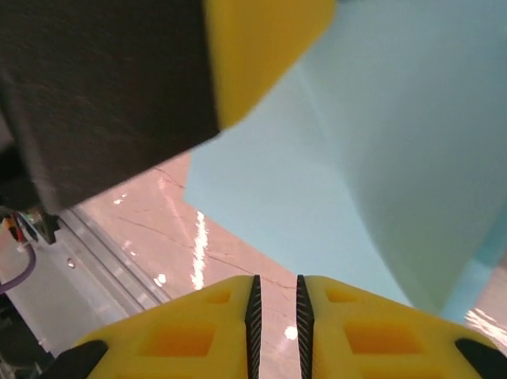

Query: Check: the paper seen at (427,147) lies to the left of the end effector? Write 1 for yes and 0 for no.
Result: 0
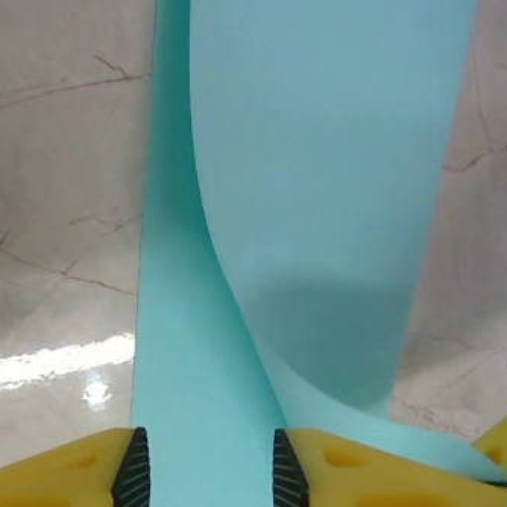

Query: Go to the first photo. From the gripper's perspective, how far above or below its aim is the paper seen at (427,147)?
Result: up 1.1 inches
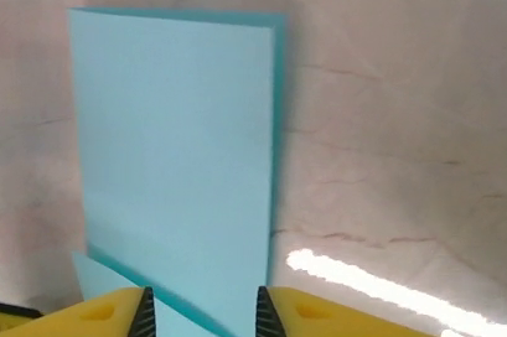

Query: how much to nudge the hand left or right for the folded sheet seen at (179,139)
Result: left 0.3 inches
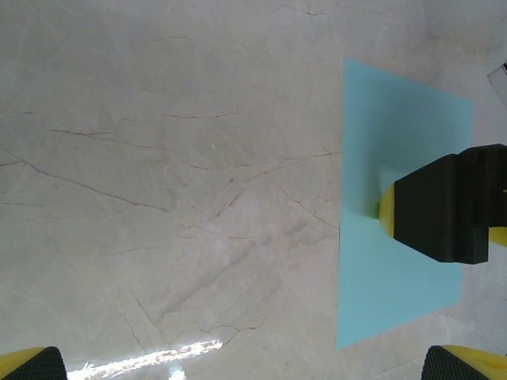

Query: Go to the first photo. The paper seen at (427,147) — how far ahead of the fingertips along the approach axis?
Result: approximately 0.7 inches
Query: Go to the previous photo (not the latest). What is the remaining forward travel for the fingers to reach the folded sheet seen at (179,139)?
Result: approximately 2.9 inches
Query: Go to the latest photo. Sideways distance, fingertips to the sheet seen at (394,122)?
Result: right 4.5 inches
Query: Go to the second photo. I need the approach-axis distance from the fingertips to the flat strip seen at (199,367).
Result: approximately 1.8 inches
